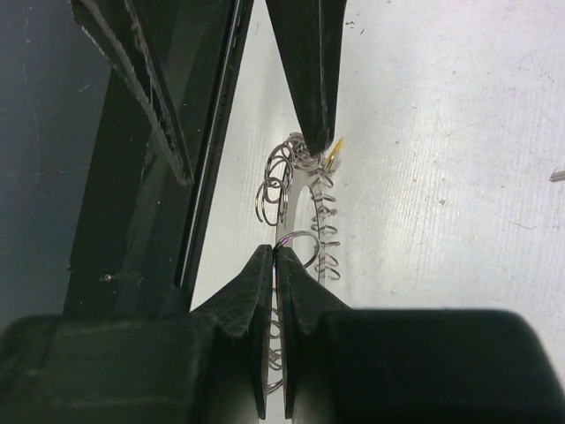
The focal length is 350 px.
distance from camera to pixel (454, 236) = 0.31 metres
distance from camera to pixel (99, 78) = 0.41 metres
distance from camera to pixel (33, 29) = 0.44 metres
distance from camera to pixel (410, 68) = 0.33 metres
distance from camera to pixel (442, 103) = 0.32 metres
